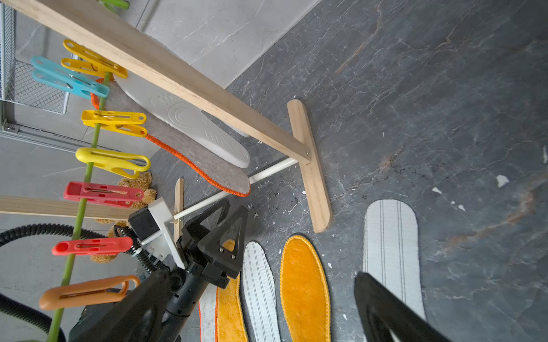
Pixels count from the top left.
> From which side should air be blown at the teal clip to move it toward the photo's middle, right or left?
Left
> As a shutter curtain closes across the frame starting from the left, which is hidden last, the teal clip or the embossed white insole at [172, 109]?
The embossed white insole
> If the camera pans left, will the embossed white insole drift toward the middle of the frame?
Yes
